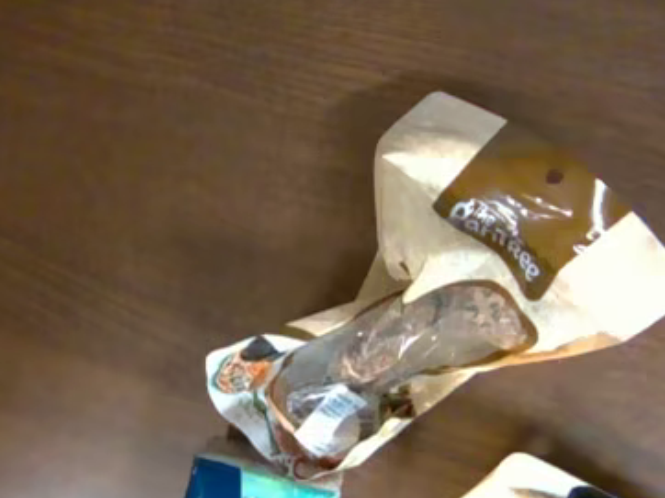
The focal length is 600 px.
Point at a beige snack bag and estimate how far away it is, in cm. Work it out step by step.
Pixel: (524, 274)
Endpoints: (286, 467), (585, 168)
Size in the image = sqrt((585 - 286)^2 + (467 - 168)^2) = 423 px
Real size: about 19.8 cm
Distance = focal length * real size / size in the image = 600 * 19.8 / 423 = 28.1 cm
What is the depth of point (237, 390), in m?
0.298
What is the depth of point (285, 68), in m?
0.340
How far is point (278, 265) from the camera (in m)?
0.340
